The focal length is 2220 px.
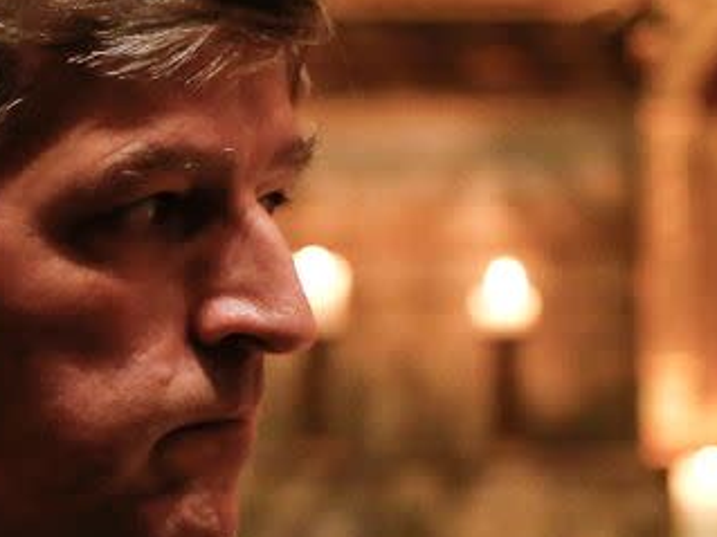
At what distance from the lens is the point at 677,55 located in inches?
171

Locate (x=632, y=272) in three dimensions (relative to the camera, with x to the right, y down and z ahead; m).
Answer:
(0.56, 0.01, 4.54)

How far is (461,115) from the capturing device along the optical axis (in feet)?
15.2

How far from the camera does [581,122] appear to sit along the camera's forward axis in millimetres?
4592

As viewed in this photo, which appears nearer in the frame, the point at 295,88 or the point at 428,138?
the point at 295,88

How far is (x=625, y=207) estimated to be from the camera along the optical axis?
455 centimetres

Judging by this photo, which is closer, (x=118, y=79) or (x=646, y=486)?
(x=118, y=79)

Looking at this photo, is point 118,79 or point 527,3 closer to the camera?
point 118,79

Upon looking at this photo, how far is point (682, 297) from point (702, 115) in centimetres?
37

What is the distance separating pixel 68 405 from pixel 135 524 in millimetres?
69

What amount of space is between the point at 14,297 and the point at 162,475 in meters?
0.12

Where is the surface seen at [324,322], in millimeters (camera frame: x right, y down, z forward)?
(-64, 103, 4234)

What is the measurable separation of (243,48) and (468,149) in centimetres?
350

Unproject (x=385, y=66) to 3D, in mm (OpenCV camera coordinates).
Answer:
(56, -420, 4596)

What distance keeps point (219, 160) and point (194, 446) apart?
0.15 meters

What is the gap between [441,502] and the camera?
4415 millimetres

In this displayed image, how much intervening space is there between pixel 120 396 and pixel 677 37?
11.0 ft

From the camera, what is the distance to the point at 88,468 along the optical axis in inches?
43.7

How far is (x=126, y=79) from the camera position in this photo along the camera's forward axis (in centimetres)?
108

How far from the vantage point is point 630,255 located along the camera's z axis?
14.9 feet

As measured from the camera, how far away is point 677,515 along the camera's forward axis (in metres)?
4.15
